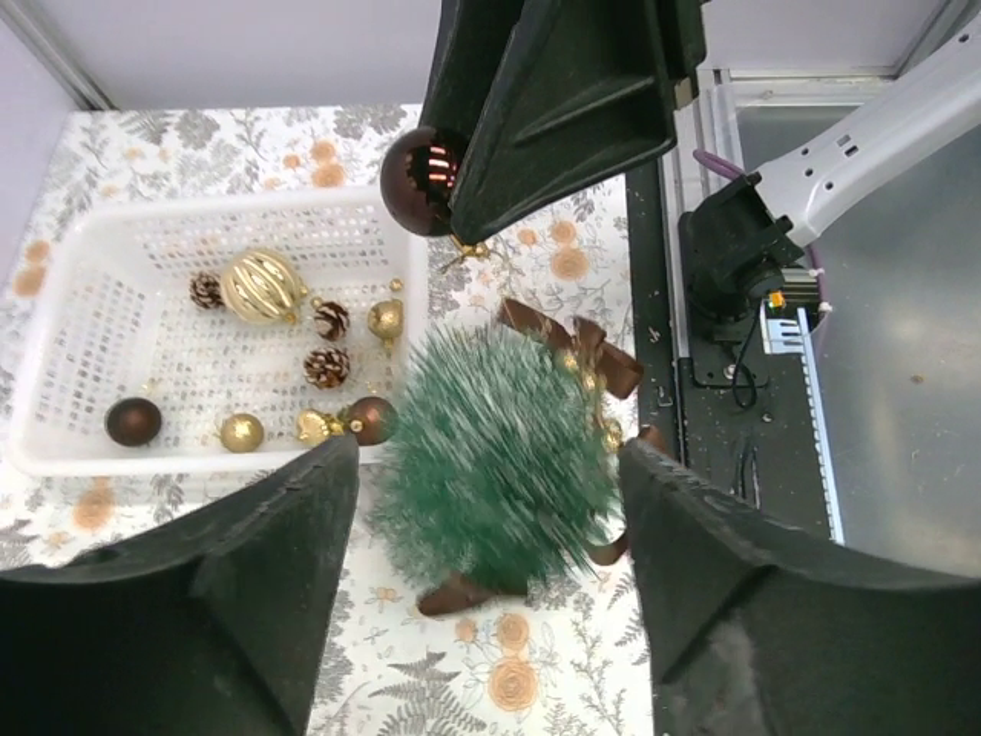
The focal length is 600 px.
Question: What advance is still needed to bring the fingertips level with the dark glossy ball at 420,167? Give it in inches.
Answer: The dark glossy ball at 420,167 is 3.8 inches ahead.

Question: aim check on the dark glossy ball at 420,167, tolerance 2 inches
Answer: yes

